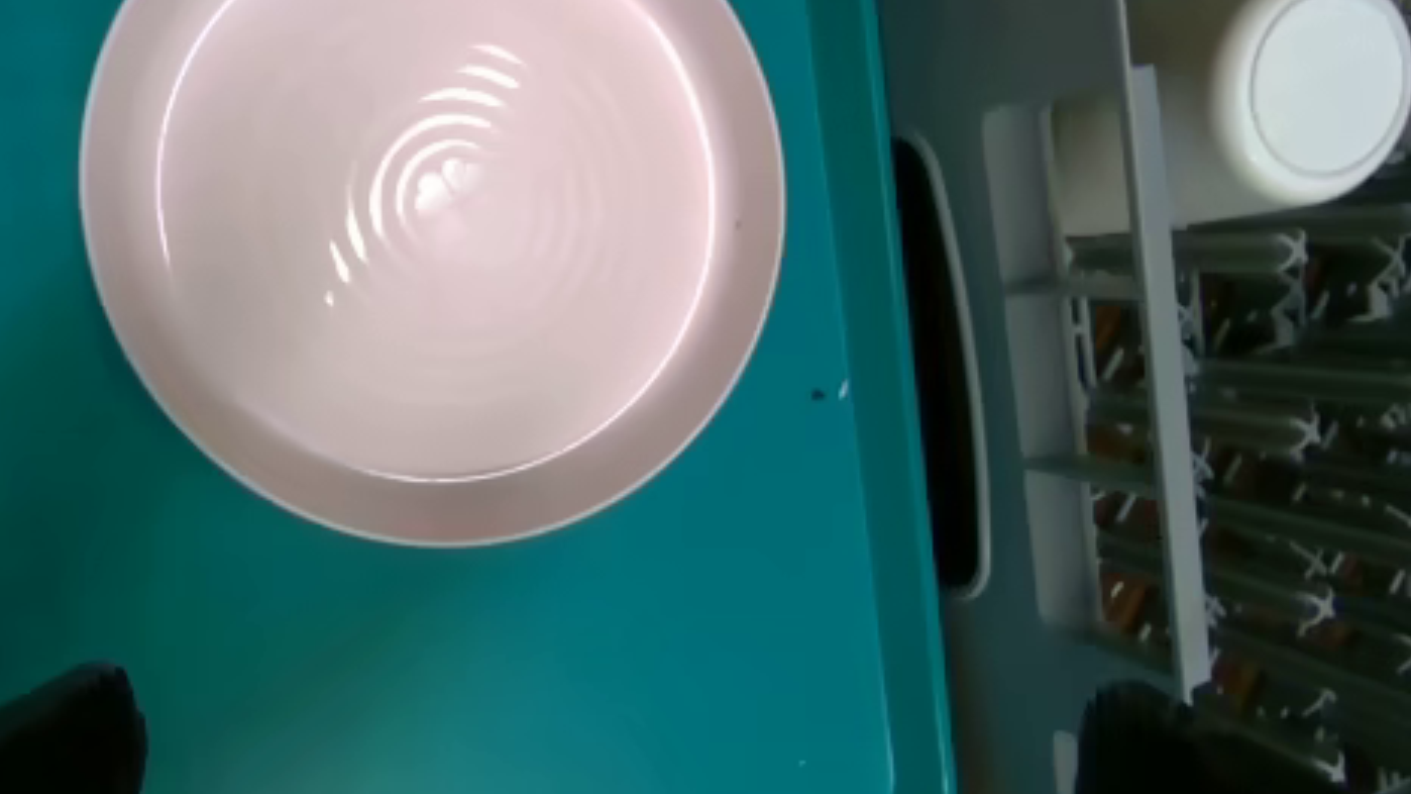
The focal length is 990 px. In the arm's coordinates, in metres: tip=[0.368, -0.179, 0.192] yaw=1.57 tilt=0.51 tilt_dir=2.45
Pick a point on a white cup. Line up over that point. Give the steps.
White cup: pixel (1273, 46)
Going straight down, the gripper lands at: (376, 441)
Gap right in the picture ≈ 0.194 m
Gap up in the picture ≈ 0.102 m
Picture right, in the arm's axes = (cos(yaw), sin(yaw)) = (cos(1.57), sin(1.57)) = (0.001, 1.000)
Picture up, in the arm's axes = (-sin(yaw), cos(yaw)) = (-1.000, 0.001)
Move = gap right * picture right + gap up * picture up = 0.194 * (0.001, 1.000) + 0.102 * (-1.000, 0.001) = (-0.102, 0.194) m
New position = tip + move = (0.368, -0.179) + (-0.102, 0.194) = (0.266, 0.015) m
Distance to move = sqrt((-0.102)^2 + 0.194^2) = 0.219 m
Lined up before moving (within 0.02 m)? 0.219 >= 0.02, so no
